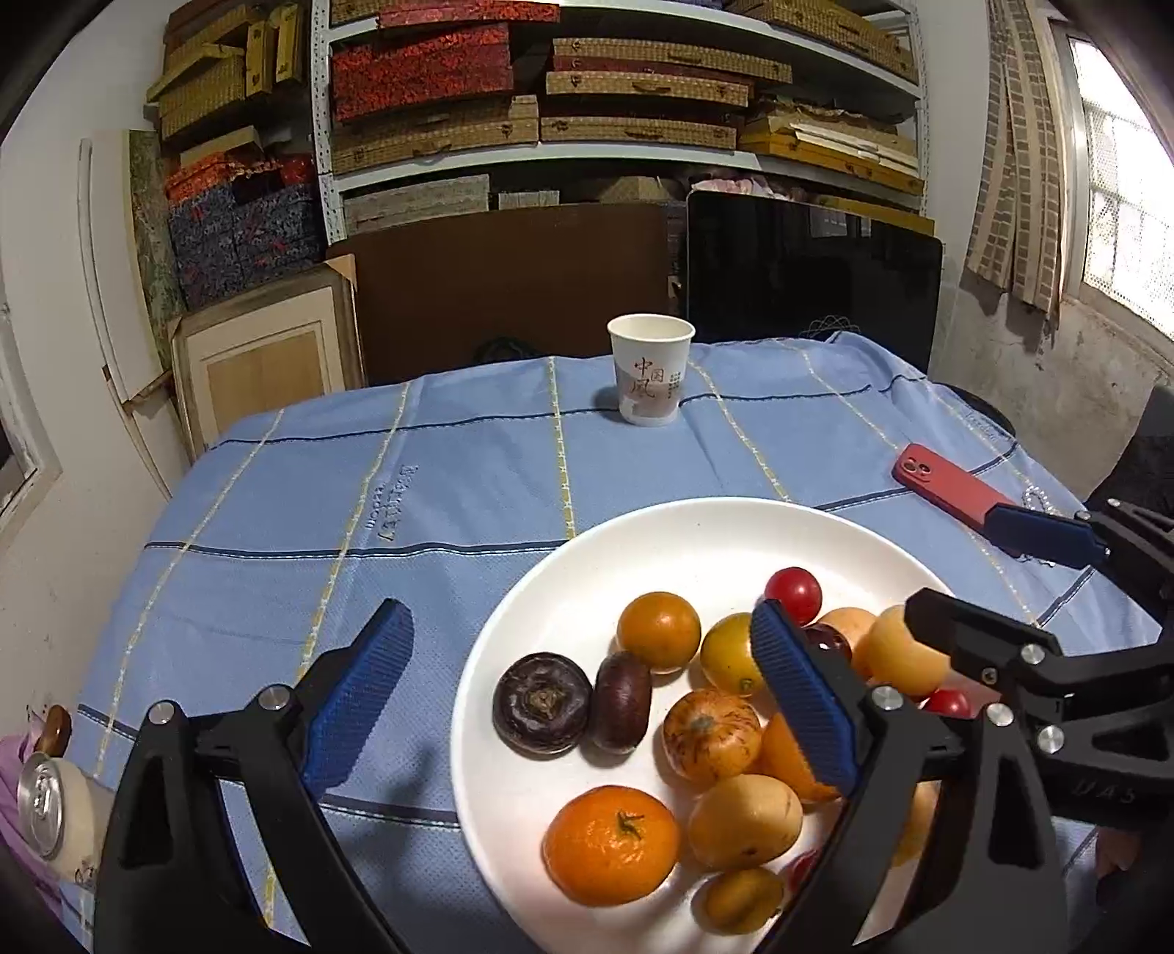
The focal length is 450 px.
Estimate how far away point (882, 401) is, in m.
0.415
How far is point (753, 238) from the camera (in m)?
0.993
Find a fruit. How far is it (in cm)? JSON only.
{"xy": [711, 733], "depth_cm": 14.2}
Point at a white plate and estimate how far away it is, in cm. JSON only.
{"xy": [715, 551], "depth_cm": 24.5}
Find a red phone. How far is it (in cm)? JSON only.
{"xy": [919, 468], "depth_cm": 31.1}
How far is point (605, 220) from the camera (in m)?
1.015
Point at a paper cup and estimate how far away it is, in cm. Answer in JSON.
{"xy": [650, 346], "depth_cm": 33.6}
